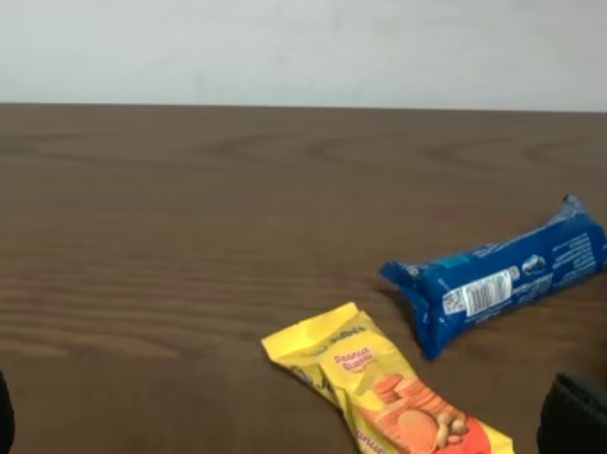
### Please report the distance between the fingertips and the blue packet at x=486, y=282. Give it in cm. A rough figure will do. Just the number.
25

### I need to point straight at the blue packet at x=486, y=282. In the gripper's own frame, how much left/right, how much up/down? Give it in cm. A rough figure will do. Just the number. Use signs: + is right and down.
(12, 11)

